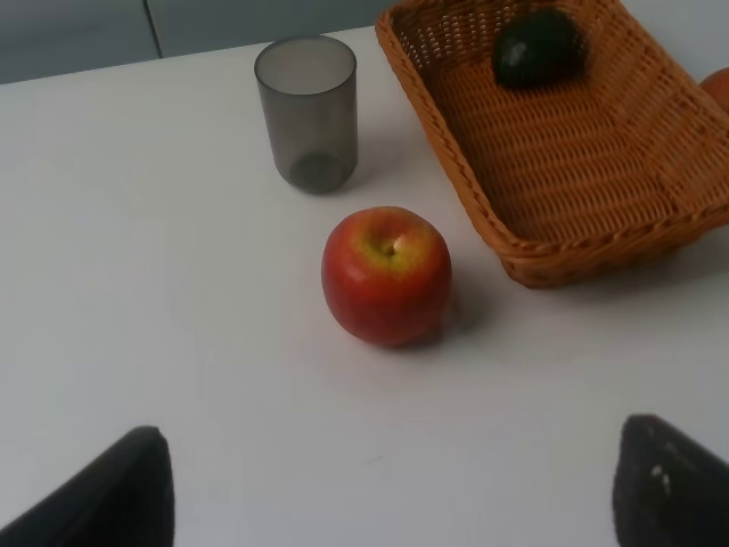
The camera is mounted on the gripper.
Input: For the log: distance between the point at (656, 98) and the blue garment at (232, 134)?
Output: I don't see the blue garment anywhere in the frame.
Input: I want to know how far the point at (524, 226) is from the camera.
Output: Approx. 471 mm
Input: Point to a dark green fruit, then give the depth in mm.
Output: (535, 47), 539 mm
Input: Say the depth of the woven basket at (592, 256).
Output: Approx. 391 mm
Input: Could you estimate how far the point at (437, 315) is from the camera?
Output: Approx. 399 mm
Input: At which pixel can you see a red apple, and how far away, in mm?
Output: (386, 275), 376 mm
